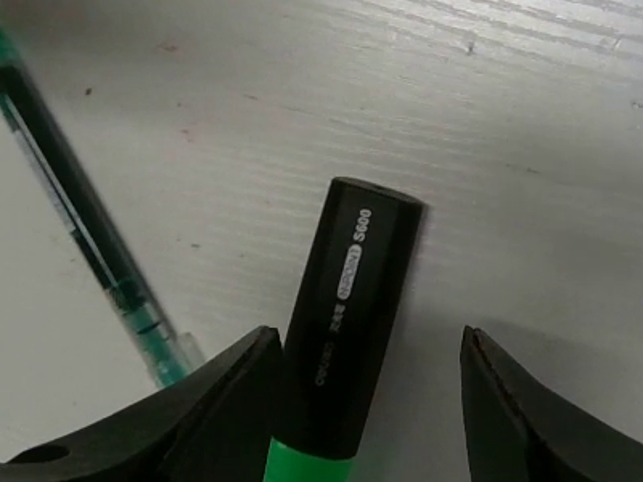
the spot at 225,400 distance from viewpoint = 10.3 cm.
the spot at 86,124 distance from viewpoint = 18.2 cm.
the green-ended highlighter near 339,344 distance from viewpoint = 16.0 cm.
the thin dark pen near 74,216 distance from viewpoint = 18.2 cm.
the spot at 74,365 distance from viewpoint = 20.4 cm.
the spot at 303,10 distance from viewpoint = 15.7 cm.
